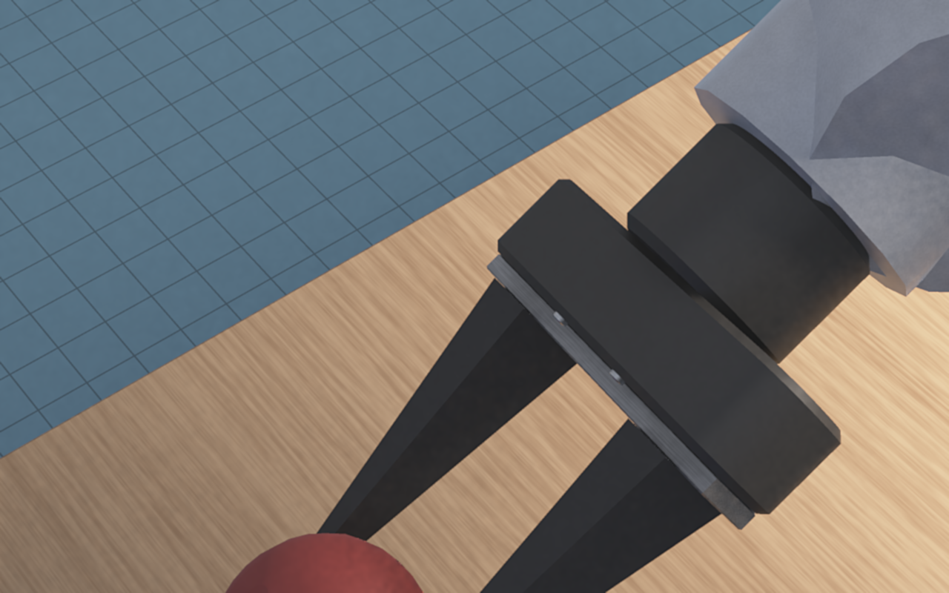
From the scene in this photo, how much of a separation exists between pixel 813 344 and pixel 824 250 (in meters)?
0.257

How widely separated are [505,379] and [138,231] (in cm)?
107.2

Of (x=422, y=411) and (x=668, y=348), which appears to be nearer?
(x=668, y=348)

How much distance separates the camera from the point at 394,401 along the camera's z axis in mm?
756

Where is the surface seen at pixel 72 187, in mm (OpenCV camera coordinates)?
(-331, -90, 1639)

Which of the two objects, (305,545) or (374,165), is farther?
(374,165)

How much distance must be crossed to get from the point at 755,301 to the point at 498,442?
236 millimetres

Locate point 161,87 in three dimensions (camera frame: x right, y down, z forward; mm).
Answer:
(-268, -179, 1713)

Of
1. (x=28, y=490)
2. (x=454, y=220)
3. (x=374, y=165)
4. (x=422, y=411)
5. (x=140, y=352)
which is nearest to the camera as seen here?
(x=422, y=411)

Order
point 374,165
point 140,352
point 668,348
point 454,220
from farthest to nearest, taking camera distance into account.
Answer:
point 374,165 → point 140,352 → point 454,220 → point 668,348

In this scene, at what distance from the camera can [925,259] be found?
0.529m

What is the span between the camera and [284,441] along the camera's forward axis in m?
0.743

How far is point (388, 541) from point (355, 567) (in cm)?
18.1

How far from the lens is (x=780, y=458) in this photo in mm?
496

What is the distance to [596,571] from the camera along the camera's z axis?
1.700 feet

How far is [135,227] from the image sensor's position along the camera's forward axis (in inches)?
63.48

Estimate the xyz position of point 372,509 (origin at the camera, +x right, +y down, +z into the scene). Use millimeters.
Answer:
(-30, 62, 580)

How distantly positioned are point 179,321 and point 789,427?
110.2 centimetres

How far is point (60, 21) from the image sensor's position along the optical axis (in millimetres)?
1763

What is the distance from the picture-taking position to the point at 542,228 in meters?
0.577

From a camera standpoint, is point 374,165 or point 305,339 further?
point 374,165

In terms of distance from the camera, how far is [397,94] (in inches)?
67.42

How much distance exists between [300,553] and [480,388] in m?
0.074
